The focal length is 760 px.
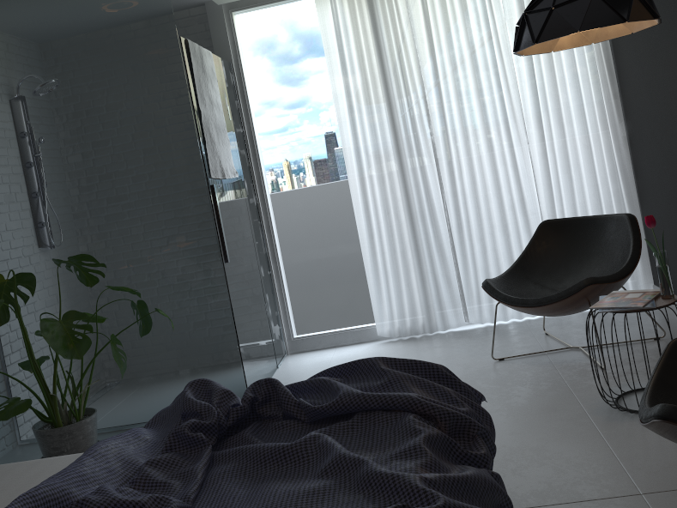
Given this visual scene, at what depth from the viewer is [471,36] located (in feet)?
16.2

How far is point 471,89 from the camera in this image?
5.06 m

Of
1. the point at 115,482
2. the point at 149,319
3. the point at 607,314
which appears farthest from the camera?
the point at 607,314

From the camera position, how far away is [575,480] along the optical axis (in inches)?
108

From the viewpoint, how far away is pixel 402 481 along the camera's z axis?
1.57 meters

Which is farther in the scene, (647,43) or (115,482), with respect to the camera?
(647,43)

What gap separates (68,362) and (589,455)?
285 cm

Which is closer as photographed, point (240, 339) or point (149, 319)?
point (149, 319)

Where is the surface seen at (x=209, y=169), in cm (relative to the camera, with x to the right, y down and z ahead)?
(-72, -47, 420)

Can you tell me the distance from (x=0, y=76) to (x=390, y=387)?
10.5 ft

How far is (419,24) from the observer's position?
5.00 metres

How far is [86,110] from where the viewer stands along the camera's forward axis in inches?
163

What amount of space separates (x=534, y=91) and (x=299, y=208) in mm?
1781

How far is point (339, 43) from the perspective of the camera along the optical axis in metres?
5.01

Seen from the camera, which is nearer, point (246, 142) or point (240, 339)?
point (240, 339)

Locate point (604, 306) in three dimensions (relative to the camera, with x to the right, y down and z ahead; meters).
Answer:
(1.11, 0.22, 3.24)

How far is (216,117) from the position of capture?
14.8 ft

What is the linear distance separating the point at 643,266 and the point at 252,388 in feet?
11.8

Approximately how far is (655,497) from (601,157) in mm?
2916

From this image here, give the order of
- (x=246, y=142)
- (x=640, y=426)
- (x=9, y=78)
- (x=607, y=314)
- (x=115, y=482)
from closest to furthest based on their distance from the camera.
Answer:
1. (x=115, y=482)
2. (x=640, y=426)
3. (x=9, y=78)
4. (x=607, y=314)
5. (x=246, y=142)

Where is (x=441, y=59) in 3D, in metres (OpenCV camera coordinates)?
(0.69, -1.30, 5.00)

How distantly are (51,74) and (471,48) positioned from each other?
264 cm

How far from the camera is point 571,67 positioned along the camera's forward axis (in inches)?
194
